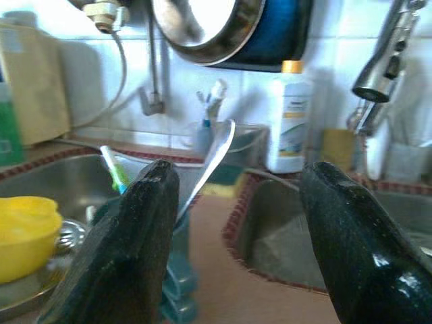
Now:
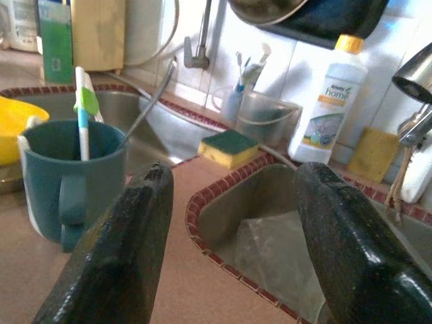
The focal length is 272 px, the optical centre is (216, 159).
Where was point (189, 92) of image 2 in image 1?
[151, 138]
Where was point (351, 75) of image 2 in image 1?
[303, 91]
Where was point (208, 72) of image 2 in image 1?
[167, 115]
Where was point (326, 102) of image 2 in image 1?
[290, 117]
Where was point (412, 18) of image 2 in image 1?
[331, 37]
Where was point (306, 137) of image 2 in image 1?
[281, 150]
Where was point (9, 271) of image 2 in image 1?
out of view
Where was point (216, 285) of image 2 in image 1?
[298, 303]
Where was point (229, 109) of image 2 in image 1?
[200, 143]
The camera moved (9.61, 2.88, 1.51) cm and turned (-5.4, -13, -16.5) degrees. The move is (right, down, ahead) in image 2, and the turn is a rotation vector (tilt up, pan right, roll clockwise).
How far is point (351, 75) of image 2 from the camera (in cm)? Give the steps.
Same point in image 1: (303, 91)
Lens distortion: small
Without the rotation = (303, 91) rotated by (5.4, 13, 16.5) degrees = (403, 95)
Parallax in x = 403 − 351 = 52 px
Pixels from centre = 403 − 216 = 187 px
Depth = (focal length × move right − pixels from centre × move ahead) ÷ parallax = (272 × 9.61 − 187 × 1.51) ÷ 52 = (2613.92 − 282.37) ÷ 52 = 2331.55 ÷ 52 = 44.8 cm
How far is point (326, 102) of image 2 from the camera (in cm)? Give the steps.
Same point in image 1: (290, 117)
Lens distortion: small
Without the rotation = (290, 117) rotated by (5.4, 13, 16.5) degrees = (377, 120)
Parallax in x = 377 − 326 = 51 px
Pixels from centre = 377 − 216 = 161 px
Depth = (focal length × move right − pixels from centre × move ahead) ÷ parallax = (272 × 9.61 − 161 × 1.51) ÷ 51 = (2613.92 − 243.11) ÷ 51 = 2370.81 ÷ 51 = 46.5 cm
